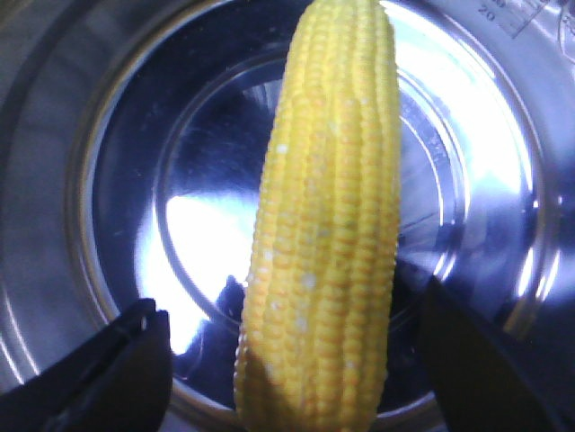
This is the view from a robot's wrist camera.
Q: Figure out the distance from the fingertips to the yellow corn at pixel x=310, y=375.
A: Approximately 15 mm.
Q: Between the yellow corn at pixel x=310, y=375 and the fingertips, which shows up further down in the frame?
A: The yellow corn at pixel x=310, y=375.
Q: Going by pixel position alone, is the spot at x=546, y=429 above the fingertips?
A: No.
